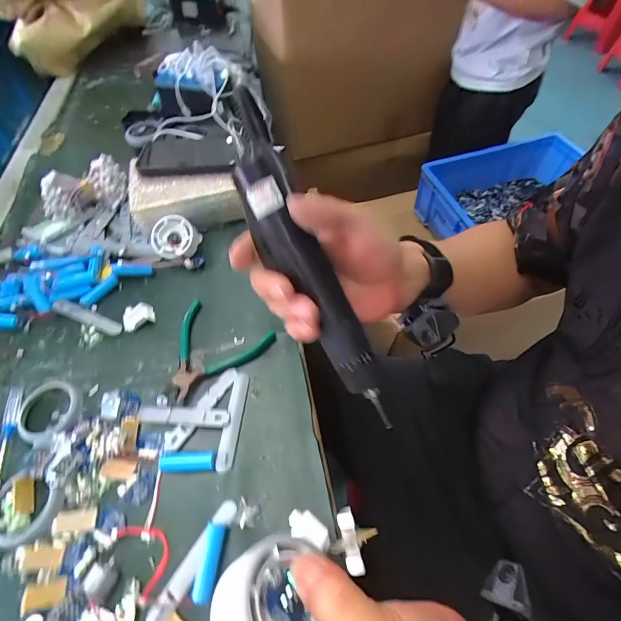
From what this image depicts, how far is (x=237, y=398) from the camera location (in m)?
0.349

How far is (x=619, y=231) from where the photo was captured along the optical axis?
23.9 centimetres

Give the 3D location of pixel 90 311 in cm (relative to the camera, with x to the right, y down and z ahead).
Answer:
(-26.3, 0.1, 41.7)

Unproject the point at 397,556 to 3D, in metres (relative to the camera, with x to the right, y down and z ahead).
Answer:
(0.101, 0.288, 0.408)

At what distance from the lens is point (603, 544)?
262 mm

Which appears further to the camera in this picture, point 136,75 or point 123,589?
point 136,75

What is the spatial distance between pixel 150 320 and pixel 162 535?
221 millimetres

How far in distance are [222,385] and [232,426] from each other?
4.5 cm

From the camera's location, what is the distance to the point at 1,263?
0.465 m

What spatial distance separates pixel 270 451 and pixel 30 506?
0.688 ft

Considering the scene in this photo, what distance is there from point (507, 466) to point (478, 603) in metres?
0.162

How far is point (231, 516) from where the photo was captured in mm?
291

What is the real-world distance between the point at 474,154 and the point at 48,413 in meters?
1.019

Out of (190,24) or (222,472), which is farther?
(190,24)

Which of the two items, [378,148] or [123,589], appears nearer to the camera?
[123,589]

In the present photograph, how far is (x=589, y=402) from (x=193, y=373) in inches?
13.96

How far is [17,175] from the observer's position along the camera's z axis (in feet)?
1.818

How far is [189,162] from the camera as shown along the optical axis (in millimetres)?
570

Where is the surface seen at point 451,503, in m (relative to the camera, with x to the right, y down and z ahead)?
(0.171, 0.234, 0.423)

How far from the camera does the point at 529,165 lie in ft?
3.175

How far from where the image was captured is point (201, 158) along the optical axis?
0.562 m

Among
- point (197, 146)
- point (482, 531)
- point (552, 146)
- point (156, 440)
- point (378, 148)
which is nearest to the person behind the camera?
point (156, 440)

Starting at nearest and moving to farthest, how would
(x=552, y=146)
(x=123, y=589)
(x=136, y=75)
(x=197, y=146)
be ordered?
(x=123, y=589) → (x=197, y=146) → (x=136, y=75) → (x=552, y=146)
